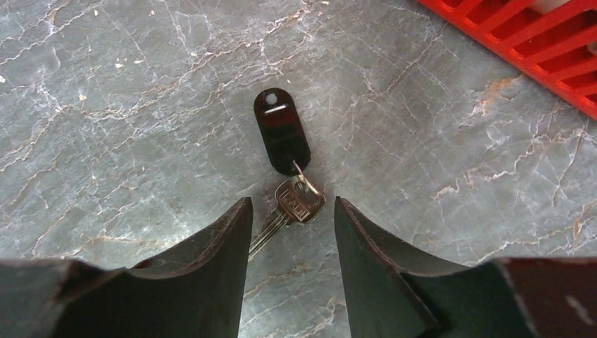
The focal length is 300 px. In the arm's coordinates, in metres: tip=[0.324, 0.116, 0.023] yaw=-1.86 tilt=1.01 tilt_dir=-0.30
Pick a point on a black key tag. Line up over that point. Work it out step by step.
Black key tag: pixel (279, 121)
Spot straight below the gripper: (292, 205)
Offset right in the picture ≈ -0.007 m
Offset up in the picture ≈ 0.043 m
Picture right, in the arm's axes = (cos(yaw), sin(yaw)) = (cos(-1.86), sin(-1.86)) = (-0.285, -0.958)
Picture up, in the arm's axes = (-sin(yaw), cos(yaw)) = (0.958, -0.285)
Move = offset right × picture right + offset up × picture up = -0.007 × (-0.285, -0.958) + 0.043 × (0.958, -0.285) = (0.043, -0.006) m
Target = tip + move = (0.324, 0.116) + (0.043, -0.006) = (0.367, 0.110) m
Length of the move = √(0.043² + (-0.006)²) = 0.043 m
Lined up to begin with (within 0.02 m)? 0.043 ≥ 0.02, so no
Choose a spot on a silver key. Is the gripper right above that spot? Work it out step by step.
Silver key: pixel (299, 197)
Spot straight below the gripper: (292, 205)
Offset right in the picture ≈ 0.003 m
Offset up in the picture ≈ 0.004 m
Picture right, in the arm's axes = (cos(yaw), sin(yaw)) = (cos(-1.86), sin(-1.86)) = (-0.285, -0.958)
Picture up, in the arm's axes = (-sin(yaw), cos(yaw)) = (0.958, -0.285)
Move = offset right × picture right + offset up × picture up = 0.003 × (-0.285, -0.958) + 0.004 × (0.958, -0.285) = (0.003, -0.004) m
Target = tip + move = (0.324, 0.116) + (0.003, -0.004) = (0.327, 0.112) m
Length of the move = √(0.003² + (-0.004)²) = 0.005 m
Lined up (within 0.02 m)? 0.005 < 0.02, so yes
